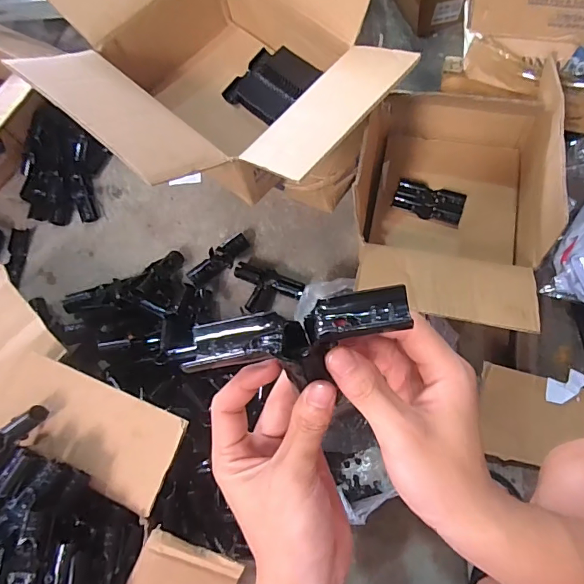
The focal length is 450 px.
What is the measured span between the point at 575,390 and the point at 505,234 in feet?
0.961

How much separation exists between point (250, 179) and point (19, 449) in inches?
19.61

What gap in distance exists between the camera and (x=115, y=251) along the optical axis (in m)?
0.950

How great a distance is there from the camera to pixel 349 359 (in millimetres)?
242

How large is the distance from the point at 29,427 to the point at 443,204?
0.741 m

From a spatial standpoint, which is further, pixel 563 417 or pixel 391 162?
pixel 391 162

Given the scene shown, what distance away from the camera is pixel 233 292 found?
2.843 ft

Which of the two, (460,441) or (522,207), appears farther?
(522,207)

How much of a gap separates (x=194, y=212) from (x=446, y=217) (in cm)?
50.0

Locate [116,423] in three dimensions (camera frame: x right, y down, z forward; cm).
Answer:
(-23.6, 18.3, 65.1)

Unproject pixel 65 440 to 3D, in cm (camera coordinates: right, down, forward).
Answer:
(-30.2, 20.4, 65.0)

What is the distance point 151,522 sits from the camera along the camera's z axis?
0.616 meters

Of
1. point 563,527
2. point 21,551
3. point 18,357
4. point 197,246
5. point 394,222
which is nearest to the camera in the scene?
point 563,527

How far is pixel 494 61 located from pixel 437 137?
18.3 centimetres

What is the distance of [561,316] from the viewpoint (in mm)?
756

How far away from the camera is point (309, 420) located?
0.258 m

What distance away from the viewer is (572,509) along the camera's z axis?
30.7 cm

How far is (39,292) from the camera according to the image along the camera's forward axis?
0.914 meters

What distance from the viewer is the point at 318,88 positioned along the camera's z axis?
0.693 meters

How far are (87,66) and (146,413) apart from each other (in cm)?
50.9

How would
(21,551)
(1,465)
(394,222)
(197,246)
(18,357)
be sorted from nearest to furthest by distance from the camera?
(21,551)
(1,465)
(18,357)
(394,222)
(197,246)

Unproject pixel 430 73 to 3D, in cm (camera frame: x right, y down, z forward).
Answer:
(32.3, -49.4, 101.5)

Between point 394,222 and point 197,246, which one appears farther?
point 197,246
